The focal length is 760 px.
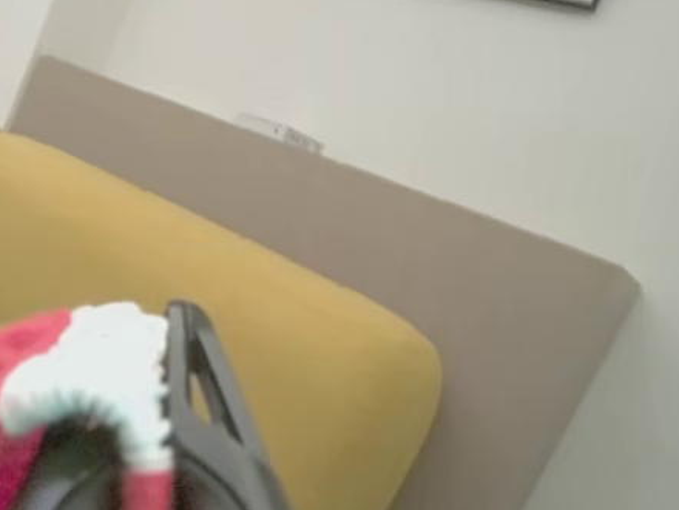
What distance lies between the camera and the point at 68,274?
140.8cm

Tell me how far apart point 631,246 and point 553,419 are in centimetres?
37.3

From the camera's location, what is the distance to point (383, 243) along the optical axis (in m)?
1.458

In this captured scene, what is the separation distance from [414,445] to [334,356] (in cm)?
18.7

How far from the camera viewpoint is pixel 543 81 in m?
1.633

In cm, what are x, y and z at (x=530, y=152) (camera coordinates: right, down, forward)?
(35.6, -19.9, 161.5)

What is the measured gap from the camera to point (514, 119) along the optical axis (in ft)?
5.383

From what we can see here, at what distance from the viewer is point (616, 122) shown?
1553 mm

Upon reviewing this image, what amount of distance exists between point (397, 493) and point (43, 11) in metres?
1.623

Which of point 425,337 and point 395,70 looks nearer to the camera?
point 425,337

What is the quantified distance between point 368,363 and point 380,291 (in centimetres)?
28.7

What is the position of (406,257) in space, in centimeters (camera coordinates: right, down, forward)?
(11.2, 0.5, 143.4)

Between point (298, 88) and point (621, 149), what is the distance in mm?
709

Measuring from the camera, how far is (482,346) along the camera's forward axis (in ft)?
4.449

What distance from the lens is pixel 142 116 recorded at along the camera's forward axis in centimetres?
175.3

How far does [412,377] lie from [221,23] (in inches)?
48.02

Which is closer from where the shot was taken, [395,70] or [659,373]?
[659,373]

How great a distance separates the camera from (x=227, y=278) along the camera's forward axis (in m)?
1.268

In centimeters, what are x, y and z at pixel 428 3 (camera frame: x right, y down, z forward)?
(19.1, -55.1, 176.5)

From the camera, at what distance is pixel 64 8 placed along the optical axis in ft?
7.037
